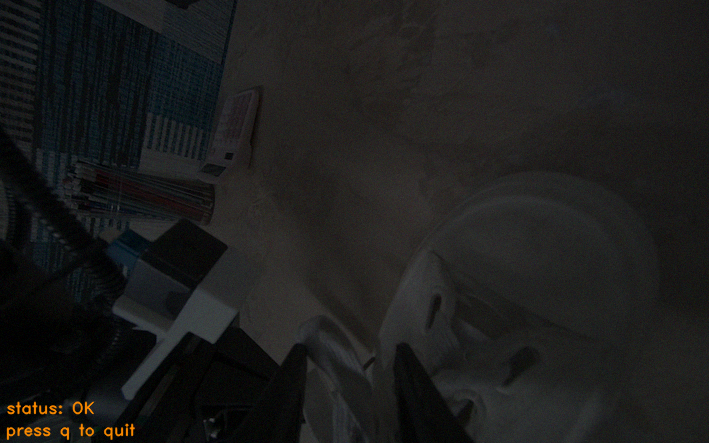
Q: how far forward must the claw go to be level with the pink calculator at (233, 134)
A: 0.334 m
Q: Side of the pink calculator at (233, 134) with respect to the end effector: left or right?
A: left
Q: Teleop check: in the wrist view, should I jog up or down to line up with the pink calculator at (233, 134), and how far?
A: up: 0.024 m
